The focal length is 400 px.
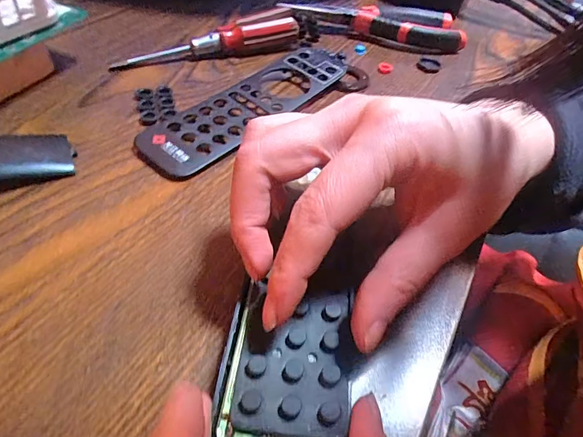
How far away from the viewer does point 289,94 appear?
274mm

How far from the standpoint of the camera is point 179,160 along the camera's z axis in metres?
0.215

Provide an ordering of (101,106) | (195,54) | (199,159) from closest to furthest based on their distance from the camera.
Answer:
(199,159) → (101,106) → (195,54)

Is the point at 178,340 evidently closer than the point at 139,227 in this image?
Yes

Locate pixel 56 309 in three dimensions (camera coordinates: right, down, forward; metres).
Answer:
(-0.094, 0.036, 0.159)

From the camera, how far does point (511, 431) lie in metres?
0.255

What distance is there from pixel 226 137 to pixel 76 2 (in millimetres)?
201

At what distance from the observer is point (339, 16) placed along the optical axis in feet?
1.079

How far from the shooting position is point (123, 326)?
0.516ft

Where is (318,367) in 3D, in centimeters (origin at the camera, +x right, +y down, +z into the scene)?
(0.9, 5.2, 13.9)

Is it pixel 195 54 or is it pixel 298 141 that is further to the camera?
pixel 195 54

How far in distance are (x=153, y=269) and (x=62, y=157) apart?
3.44 inches

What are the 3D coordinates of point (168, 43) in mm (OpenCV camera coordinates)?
(-93, -133, 304)

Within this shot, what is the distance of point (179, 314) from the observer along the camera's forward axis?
0.536 ft

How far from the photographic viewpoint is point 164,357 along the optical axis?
152 mm

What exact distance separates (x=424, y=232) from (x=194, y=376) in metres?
0.099

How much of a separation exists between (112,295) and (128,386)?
3.9 cm

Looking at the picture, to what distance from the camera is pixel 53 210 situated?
18.9 cm

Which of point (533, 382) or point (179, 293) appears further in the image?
point (533, 382)

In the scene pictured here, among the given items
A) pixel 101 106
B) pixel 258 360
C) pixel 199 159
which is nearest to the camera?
pixel 258 360

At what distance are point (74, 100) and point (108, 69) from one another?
0.035 meters

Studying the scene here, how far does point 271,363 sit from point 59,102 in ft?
0.682

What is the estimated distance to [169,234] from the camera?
0.619 feet
